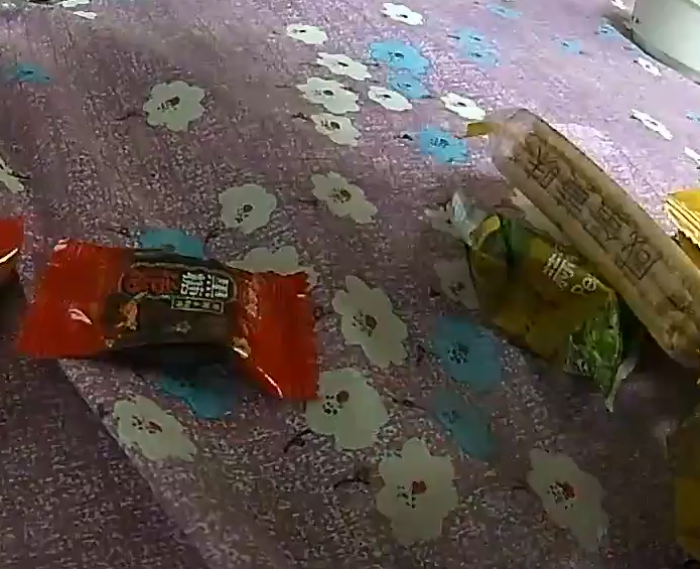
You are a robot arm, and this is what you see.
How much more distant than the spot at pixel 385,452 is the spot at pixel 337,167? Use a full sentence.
The extra depth of the spot at pixel 337,167 over the spot at pixel 385,452 is 2.8 in.
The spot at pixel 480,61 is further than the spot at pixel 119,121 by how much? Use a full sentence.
The additional distance from the camera to the spot at pixel 480,61, beyond the spot at pixel 119,121, is 4.2 in.
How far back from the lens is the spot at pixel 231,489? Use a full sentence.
The spot at pixel 231,489 lies at roughly 4.5 in from the camera.
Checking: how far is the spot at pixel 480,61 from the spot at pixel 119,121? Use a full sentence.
The vector from the spot at pixel 480,61 to the spot at pixel 119,121 has a length of 7.5 in.
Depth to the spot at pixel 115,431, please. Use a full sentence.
Relative to the camera, the spot at pixel 115,431 sits at a depth of 4.5 in.
